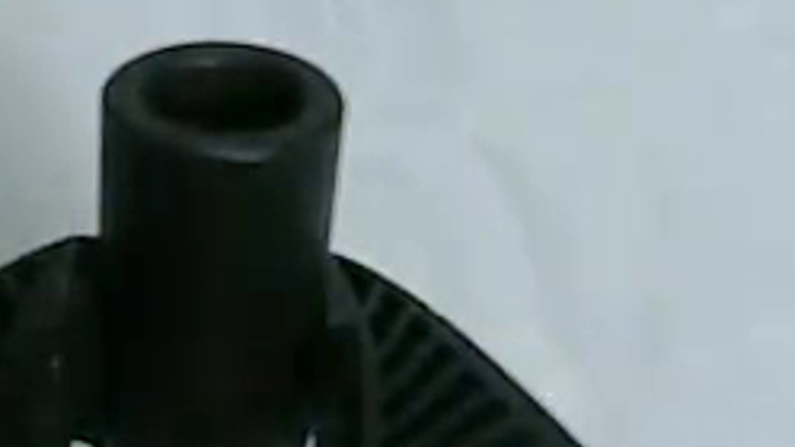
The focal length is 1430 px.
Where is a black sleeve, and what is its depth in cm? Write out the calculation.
Position in the image: (215, 234)
Edge pixels: (105, 277), (335, 285)
Size in the image = √((335 − 105)² + (285 − 277)²) = 230 px
True size ≈ 2.0 cm
Depth = focal length × true size / size in the image = 1430 × 2.0 / 230 = 12.4 cm
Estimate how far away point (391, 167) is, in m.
0.174
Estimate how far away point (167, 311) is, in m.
0.124
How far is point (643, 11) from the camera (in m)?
0.172
